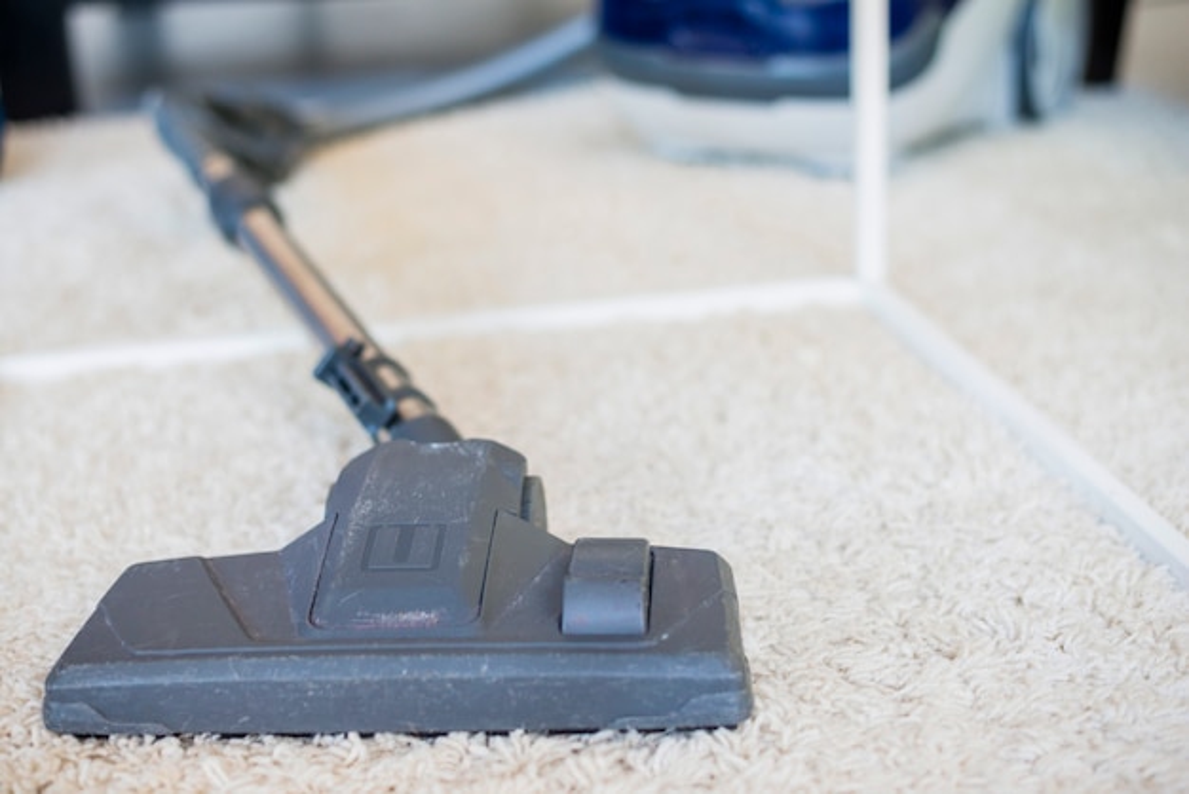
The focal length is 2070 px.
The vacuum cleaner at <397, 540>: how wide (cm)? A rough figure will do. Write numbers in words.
thirty-three centimetres
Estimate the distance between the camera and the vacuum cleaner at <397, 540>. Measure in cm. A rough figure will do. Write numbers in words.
one hundred thirty-two centimetres
